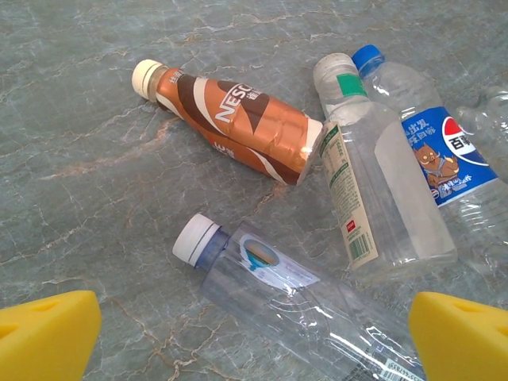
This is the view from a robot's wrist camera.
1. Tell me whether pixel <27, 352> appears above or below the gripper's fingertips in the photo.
below
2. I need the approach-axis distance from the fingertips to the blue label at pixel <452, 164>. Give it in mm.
168
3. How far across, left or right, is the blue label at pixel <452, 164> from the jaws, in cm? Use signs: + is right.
16.0
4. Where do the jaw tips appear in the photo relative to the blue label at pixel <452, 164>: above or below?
below
